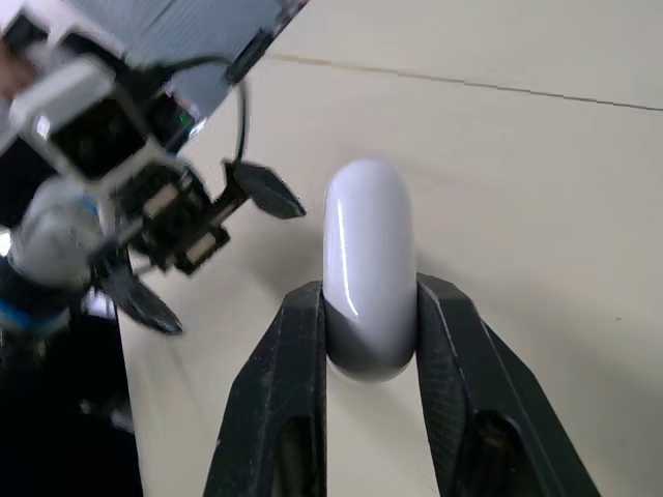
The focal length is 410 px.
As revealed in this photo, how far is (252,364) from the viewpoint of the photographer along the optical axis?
0.067 metres

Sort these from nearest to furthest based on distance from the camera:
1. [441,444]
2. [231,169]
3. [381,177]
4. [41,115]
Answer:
[441,444]
[381,177]
[41,115]
[231,169]

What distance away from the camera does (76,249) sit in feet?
0.961

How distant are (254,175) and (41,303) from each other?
217 millimetres

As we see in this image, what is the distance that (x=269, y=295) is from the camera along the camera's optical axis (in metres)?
0.313

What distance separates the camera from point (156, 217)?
0.227 metres

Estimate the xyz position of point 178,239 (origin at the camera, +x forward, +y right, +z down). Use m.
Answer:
(0.236, -0.091, -0.006)

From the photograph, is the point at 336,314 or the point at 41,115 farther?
the point at 41,115

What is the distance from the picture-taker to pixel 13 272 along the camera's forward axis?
29.5cm

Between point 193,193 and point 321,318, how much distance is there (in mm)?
179

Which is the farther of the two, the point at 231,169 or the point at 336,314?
the point at 231,169

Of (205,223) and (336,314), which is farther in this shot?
(205,223)

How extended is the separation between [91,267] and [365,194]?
0.625 ft

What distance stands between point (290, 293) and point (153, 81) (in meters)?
0.183

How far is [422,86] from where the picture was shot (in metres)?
0.351

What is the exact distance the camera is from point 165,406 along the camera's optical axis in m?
0.322

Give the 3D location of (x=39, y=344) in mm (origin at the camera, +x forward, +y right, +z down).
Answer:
(333, -245, 79)

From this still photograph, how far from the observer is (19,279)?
29.7 centimetres

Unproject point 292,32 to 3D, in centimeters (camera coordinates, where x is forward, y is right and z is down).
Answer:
(66.4, -6.8, -36.0)

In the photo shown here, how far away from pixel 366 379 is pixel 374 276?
21 millimetres

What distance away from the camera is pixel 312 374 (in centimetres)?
6.3

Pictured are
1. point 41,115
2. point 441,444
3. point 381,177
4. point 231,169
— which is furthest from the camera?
point 231,169

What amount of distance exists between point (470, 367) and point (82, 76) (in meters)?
0.198
